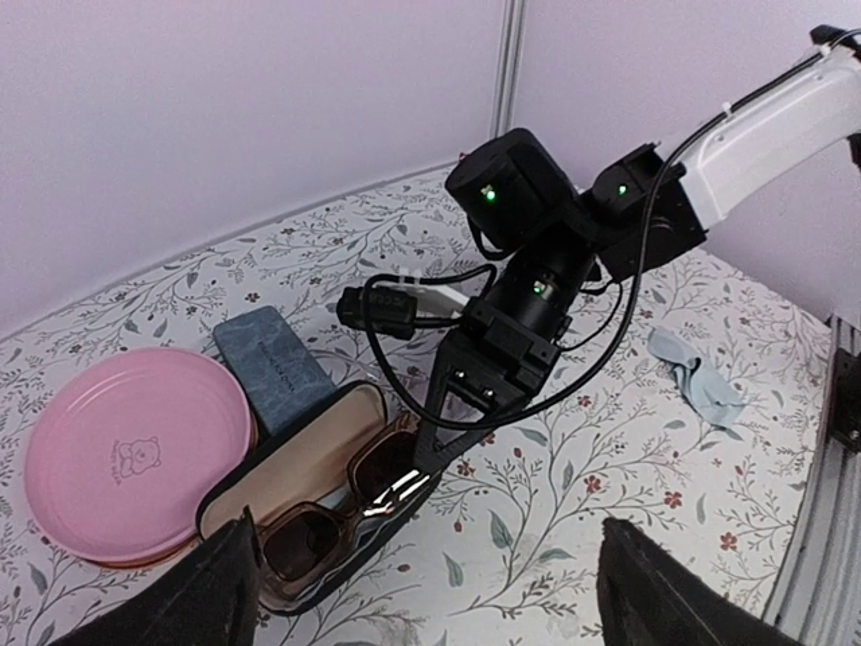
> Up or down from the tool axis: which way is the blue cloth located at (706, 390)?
down
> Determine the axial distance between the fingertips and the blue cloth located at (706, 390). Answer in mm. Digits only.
275
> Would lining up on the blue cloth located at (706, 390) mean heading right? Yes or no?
Yes
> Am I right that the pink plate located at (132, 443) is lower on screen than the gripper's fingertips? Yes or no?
No
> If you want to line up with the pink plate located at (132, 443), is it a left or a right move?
left
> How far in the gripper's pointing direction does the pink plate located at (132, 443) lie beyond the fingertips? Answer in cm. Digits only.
16.8
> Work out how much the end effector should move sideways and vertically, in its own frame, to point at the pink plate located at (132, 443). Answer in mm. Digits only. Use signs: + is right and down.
[-235, 135]
